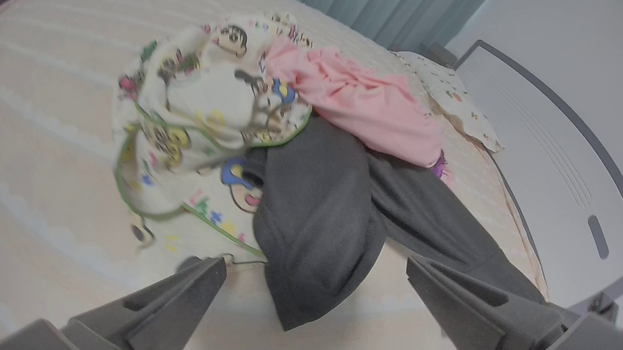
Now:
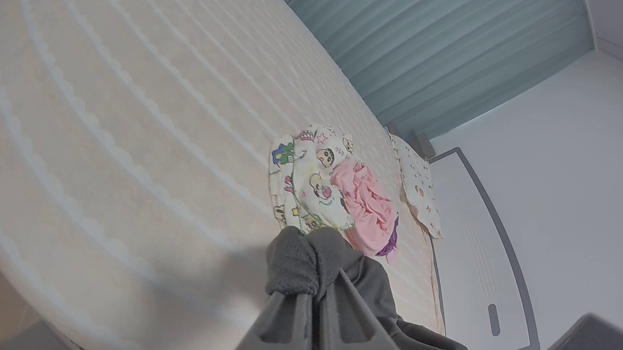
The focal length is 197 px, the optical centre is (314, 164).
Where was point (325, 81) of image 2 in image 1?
[273, 7]
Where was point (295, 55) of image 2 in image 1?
out of view
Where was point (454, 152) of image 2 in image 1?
[478, 46]
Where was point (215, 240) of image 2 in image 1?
[15, 216]
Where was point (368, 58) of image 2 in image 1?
out of view
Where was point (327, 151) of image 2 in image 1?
[226, 28]
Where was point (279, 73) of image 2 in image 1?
[183, 5]
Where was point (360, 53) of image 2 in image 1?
out of view
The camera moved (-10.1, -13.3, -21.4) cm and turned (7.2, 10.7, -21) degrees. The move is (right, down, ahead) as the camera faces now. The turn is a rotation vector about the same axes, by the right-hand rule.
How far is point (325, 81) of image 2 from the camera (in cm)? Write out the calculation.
In image 1: (273, 7)
Lens distortion: too large to triangulate
Depth ≈ 80.3 cm
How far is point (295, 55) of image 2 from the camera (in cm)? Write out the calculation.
In image 1: out of view, so can't triangulate
Depth ≈ 67.5 cm
